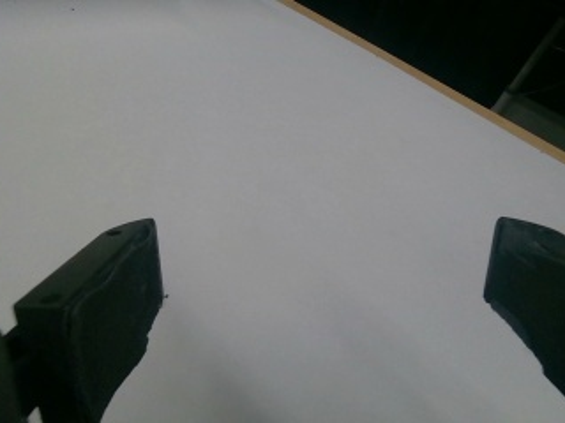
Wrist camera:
Question: Measure point x=156, y=104 to point x=442, y=224, straight line. [meters]
Answer: 0.197

Question: Measure point x=320, y=87 to point x=219, y=136, straight line. [meters]
Answer: 0.134

Question: Measure point x=542, y=178 to point x=101, y=356, straight line. [meters]
Answer: 0.367

Question: i need the depth for point x=442, y=224
[meters]
Answer: 0.238

Question: Is point x=320, y=87 less than 0.2 metres from the camera? (yes/no)
Answer: No

Question: Give me the range from the camera to point x=271, y=127. [meters]
Answer: 0.266

Question: Point x=101, y=356 — depth (meters)?
Answer: 0.067

